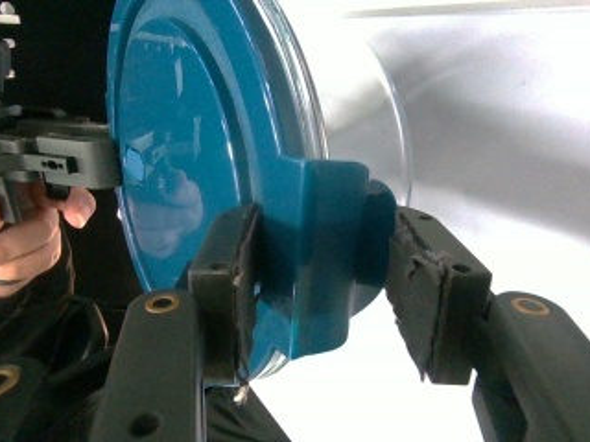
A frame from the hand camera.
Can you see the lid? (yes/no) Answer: Yes
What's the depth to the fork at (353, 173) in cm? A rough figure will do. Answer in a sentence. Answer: This image doesn't seem to have a fork in it.
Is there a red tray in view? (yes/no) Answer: No
